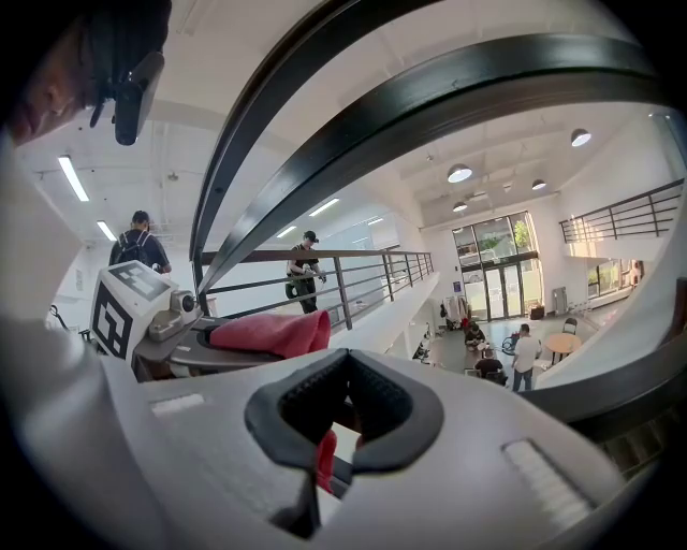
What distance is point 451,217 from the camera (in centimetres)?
570.6

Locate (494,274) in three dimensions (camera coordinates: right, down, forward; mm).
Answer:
(5822, 107, 5221)

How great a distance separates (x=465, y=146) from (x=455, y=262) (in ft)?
14.462

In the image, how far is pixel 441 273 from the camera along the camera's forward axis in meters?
6.279

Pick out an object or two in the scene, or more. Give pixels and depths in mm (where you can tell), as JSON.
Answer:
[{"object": "handrail", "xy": [451, 97]}, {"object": "cloth", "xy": [268, 333], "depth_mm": 135}]

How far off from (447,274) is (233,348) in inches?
290.03

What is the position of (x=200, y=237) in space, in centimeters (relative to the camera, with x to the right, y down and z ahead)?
(-52.1, -11.9, 44.4)

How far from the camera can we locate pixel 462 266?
5.888m

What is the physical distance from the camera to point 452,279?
19.918 ft

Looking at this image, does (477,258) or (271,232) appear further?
(477,258)

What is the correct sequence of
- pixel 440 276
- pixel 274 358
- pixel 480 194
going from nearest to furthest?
pixel 274 358 → pixel 480 194 → pixel 440 276

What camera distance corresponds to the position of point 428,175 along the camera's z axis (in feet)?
13.268

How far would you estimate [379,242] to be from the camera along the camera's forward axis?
4.766m

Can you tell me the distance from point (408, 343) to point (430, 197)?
5.455 metres

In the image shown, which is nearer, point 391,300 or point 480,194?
point 391,300

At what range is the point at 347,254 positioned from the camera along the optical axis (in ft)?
5.924

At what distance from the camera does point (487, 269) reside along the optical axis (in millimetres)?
5353

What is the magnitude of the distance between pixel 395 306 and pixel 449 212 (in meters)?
5.488
